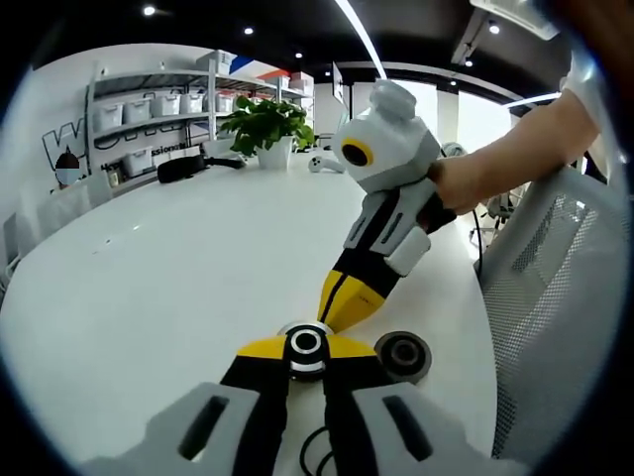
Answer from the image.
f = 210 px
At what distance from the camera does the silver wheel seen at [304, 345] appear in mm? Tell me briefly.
Roughly 124mm.
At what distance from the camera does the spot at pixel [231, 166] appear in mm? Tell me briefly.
Roughly 864mm.
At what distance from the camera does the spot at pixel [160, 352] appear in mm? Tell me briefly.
Roughly 118mm.
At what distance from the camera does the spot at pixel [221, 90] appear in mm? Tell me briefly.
Roughly 2392mm.
